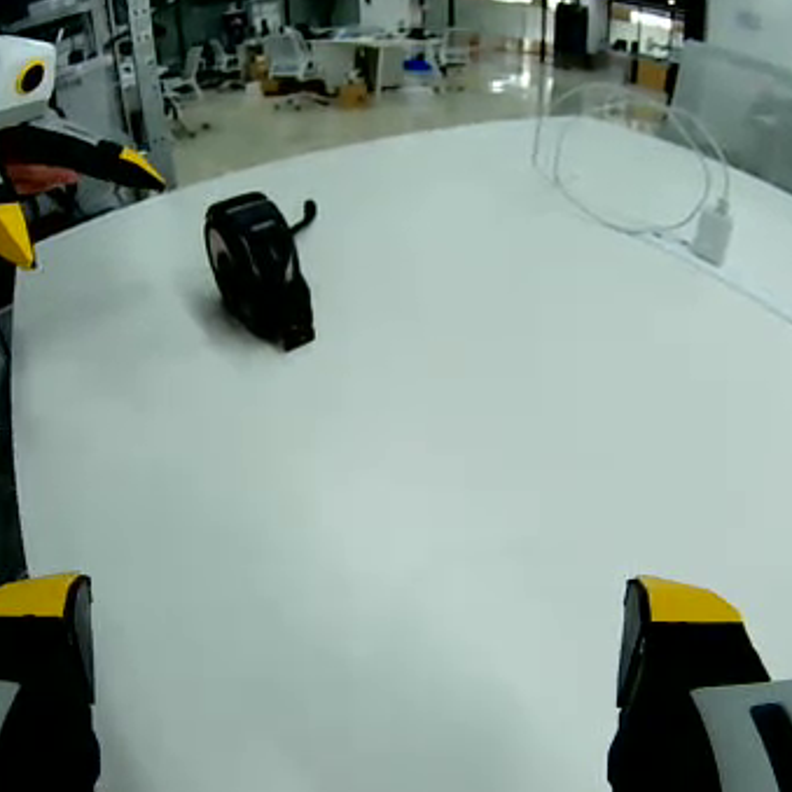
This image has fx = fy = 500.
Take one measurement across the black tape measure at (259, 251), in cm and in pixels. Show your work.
Actual size ≈ 9.5 cm
Endpoints: (257, 334), (262, 194)
Size in pixels = √((262 − 257)² + (334 − 194)²) = 140 px
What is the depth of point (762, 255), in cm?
43.8
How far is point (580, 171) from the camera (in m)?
0.62
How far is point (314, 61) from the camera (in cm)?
407.2
